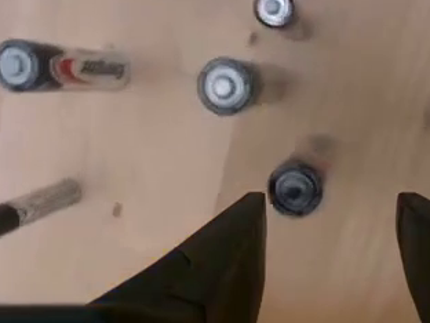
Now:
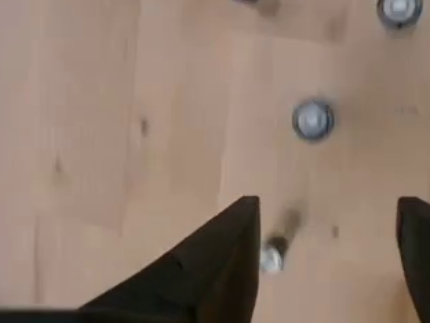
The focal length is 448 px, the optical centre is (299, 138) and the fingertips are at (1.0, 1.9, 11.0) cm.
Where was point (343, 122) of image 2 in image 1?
[133, 80]
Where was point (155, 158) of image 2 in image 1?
out of view
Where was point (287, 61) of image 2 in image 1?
[76, 0]
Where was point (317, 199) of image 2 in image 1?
[99, 168]
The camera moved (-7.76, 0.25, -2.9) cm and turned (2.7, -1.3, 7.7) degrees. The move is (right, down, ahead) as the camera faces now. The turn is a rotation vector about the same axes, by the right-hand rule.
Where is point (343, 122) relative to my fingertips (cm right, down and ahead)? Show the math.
Match in image 1: (133, 80)
Lens distortion: small
With the camera's turn undone = (133, 80) rotated by (-2.7, 1.3, -7.7) degrees = (140, 123)
Parallax in x = 140 − 343 = -203 px
Pixels from centre = 140 − 299 = -159 px
Depth = (focal length × move right − pixels from centre × move ahead) / parallax = (448 × (-7.76) − (-159) × (-2.9)) / (-203) = (-3476.48 − 461.1) / (-203) = -3937.58 / (-203) = 19.4 cm
Right of the camera = (x − centre x) × depth / focal length = (343 − 299) × 19.4 / 448 = 1.9 cm
Down from the camera = (y − centre y) × depth / focal length = (122 − 138) × 19.4 / 448 = -0.7 cm
From the fingertips = (right, down, depth) − fingertips = (1.9, -0.7, 19.4) − (1.0, 1.9, 11.0) = (0.9, -2.6, 8.4) cm
Is that point where the fingertips would close? no
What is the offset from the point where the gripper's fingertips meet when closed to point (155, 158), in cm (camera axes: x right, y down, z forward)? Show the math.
Match in image 1: out of view, so can't triangulate
Depth ≈ 21.0 cm
Right of the camera = (x − centre x) × depth / focal length = (155 − 299) × 21.0 / 448 = -6.8 cm
Down from the camera = (y − centre y) × depth / focal length = (158 − 138) × 21.0 / 448 = 0.9 cm
From the fingertips = (right, down, depth) − fingertips = (-6.8, 0.9, 21.0) − (1.0, 1.9, 11.0) = (-7.8, -1.0, 10.0) cm
Is that point where the fingertips would close? no
